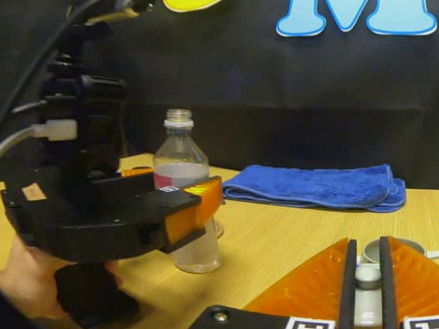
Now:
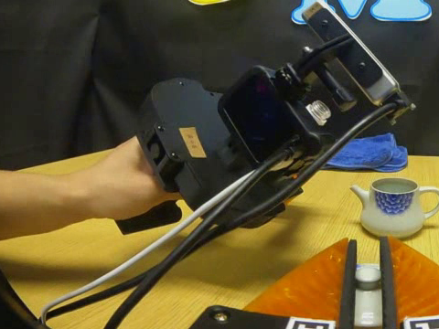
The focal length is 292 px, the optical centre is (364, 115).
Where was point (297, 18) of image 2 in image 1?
[283, 29]
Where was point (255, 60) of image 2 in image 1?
[235, 76]
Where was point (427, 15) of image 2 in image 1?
[432, 28]
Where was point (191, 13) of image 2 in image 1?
[169, 20]
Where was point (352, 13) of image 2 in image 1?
[345, 24]
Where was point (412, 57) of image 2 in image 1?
[412, 76]
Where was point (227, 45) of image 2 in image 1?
[204, 57]
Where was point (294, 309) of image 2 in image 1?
on the gripper
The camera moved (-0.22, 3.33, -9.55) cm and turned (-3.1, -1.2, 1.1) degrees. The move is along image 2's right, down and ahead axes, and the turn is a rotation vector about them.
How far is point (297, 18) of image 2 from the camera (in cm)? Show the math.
Same point in image 1: (283, 29)
Lens distortion: too large to triangulate
Estimated depth ≈ 70.6 cm
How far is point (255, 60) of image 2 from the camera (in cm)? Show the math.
Same point in image 1: (235, 76)
Lens distortion: too large to triangulate
Estimated depth ≈ 73.1 cm
